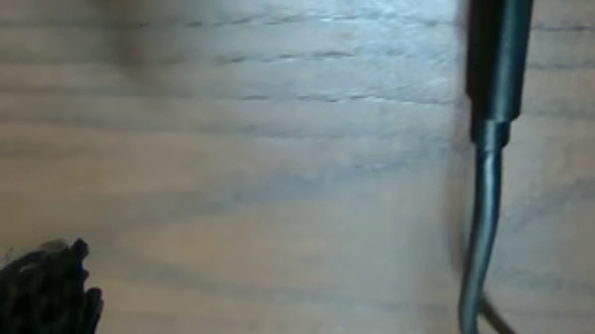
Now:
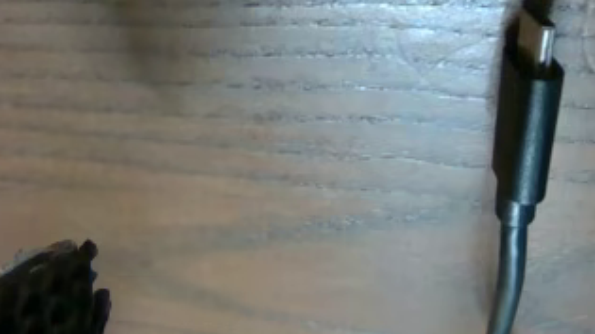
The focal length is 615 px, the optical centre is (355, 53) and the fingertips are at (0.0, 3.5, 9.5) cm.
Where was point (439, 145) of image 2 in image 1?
[409, 80]
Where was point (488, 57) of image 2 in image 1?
out of view
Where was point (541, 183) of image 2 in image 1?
[516, 97]
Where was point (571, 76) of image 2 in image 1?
out of view
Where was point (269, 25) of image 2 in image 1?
out of view
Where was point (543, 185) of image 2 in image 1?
[517, 100]
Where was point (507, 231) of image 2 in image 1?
[482, 156]
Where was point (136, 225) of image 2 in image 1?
[94, 195]
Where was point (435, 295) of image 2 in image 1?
[406, 253]
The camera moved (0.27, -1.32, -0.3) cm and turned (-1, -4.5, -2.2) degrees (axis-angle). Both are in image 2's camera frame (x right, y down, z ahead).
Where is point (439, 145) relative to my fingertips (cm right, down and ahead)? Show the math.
In image 1: (409, 80)
Lens distortion: small
Corrected for the turn = (409, 80) rotated by (1, 4.5, 2.2) degrees = (457, 72)
Parallax in y = 72 - 145 = -73 px
Pixels from centre = 72 - 53 = 19 px
Depth = (focal length × move down - pixels from centre × move ahead) / parallax = (615 × (-1.32) - 19 × (-0.3)) / (-73) = (-811.8 - (-5.7)) / (-73) = -806.1 / (-73) = 11.0 cm
Right of the camera = (x - centre x) × depth / focal length = (439 - 355) × 11.0 / 615 = 1.5 cm
Down from the camera = (y - centre y) × depth / focal length = (145 - 53) × 11.0 / 615 = 1.6 cm
Offset = (right, down, depth) - fingertips = (1.5, 1.6, 11.0) - (0.0, 3.5, 9.5) = (1.5, -1.9, 1.5) cm
Between the fingers? no
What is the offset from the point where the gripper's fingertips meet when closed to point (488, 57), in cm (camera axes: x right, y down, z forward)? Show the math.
In image 1: out of view, so can't triangulate
Estimated depth ≈ 9.6 cm
Right of the camera = (x - centre x) × depth / focal length = (488 - 355) × 9.6 / 615 = 2.1 cm
Down from the camera = (y - centre y) × depth / focal length = (57 - 53) × 9.6 / 615 = 0.1 cm
Offset = (right, down, depth) - fingertips = (2.1, 0.1, 9.6) - (0.0, 3.5, 9.5) = (2.1, -3.4, 0.1) cm
Between the fingers? no
